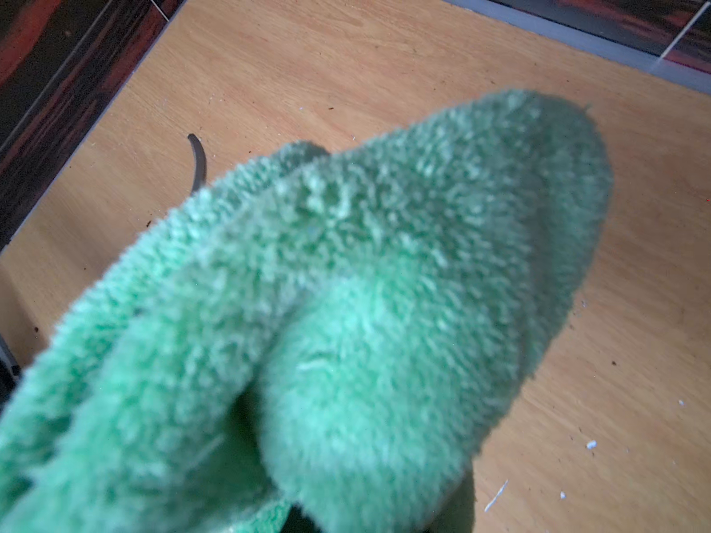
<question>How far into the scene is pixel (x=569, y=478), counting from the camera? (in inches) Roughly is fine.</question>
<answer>10 inches</answer>
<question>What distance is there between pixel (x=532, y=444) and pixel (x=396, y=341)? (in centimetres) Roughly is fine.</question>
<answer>29 centimetres</answer>
